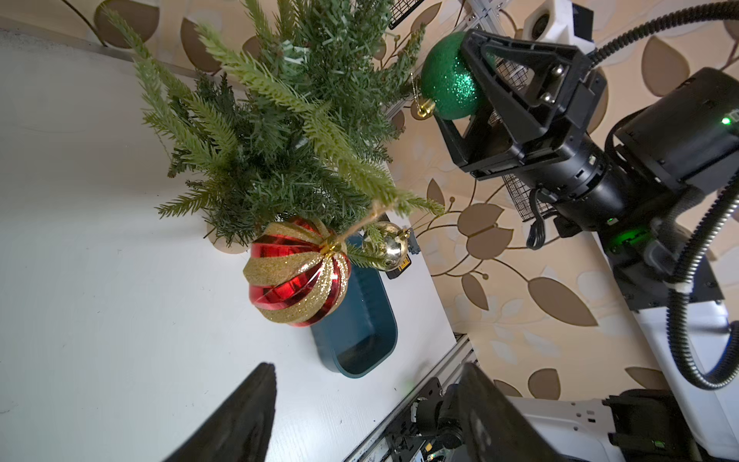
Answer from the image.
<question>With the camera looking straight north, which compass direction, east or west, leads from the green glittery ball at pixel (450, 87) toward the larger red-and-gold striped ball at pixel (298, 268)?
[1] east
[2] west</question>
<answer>[2]</answer>
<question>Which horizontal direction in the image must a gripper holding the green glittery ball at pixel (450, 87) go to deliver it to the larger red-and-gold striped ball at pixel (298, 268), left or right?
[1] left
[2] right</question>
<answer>[1]</answer>
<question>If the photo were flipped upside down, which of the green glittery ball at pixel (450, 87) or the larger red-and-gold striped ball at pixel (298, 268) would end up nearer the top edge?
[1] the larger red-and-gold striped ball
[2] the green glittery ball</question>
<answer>[1]</answer>
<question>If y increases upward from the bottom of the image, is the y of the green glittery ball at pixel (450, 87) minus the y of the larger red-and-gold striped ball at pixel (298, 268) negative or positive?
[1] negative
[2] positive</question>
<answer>[2]</answer>
